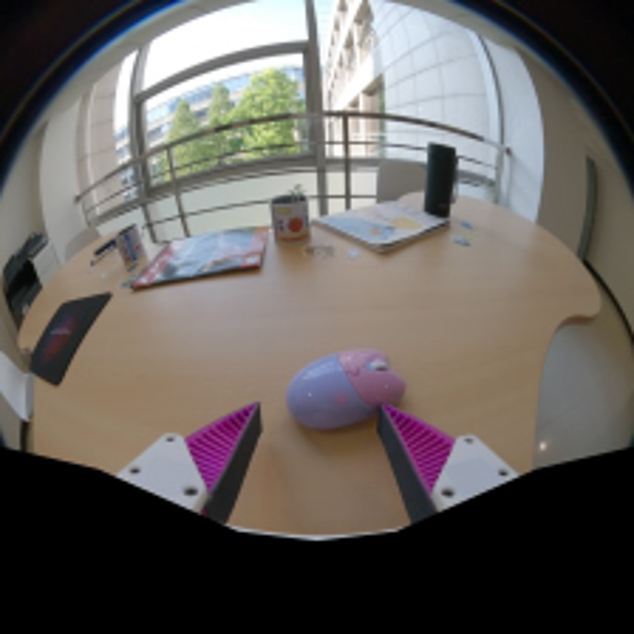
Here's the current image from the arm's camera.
range the lilac computer mouse at (341, 392) to the magazine at (199, 258)	39.3 cm
the light wooden table at (312, 312) ↔ the small cup at (290, 213) distance	21.3 cm
length (the lilac computer mouse at (341, 392))	9.4 cm
